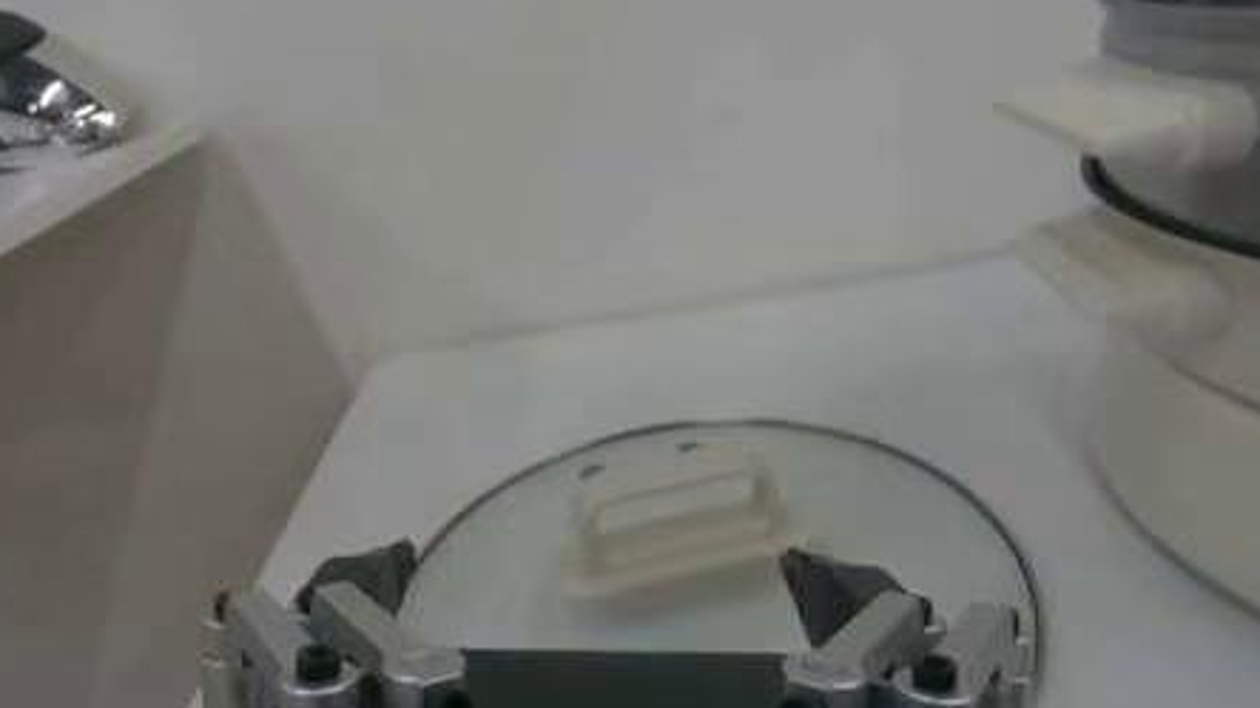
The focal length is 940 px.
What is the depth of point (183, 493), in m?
0.804
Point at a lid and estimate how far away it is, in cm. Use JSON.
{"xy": [612, 553], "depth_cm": 39.3}
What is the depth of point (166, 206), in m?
0.697
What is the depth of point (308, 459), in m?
0.781
